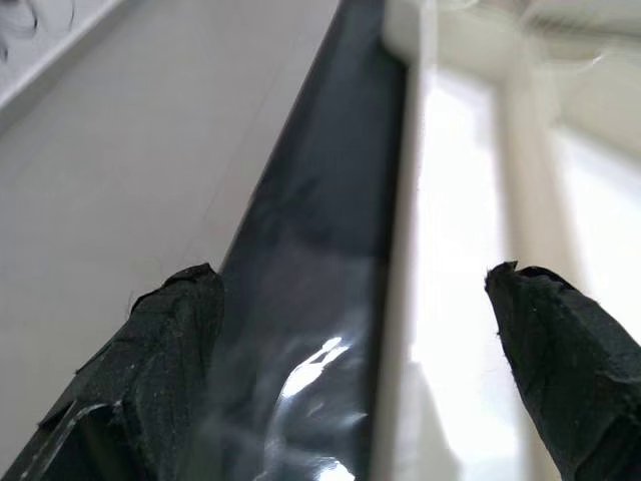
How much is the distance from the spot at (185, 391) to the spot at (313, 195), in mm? 108 mm.
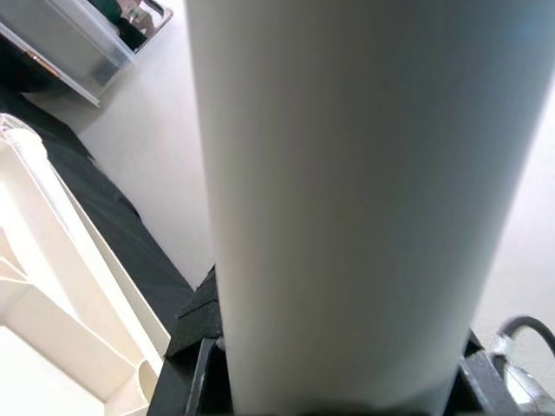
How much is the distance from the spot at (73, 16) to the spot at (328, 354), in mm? 846 mm.
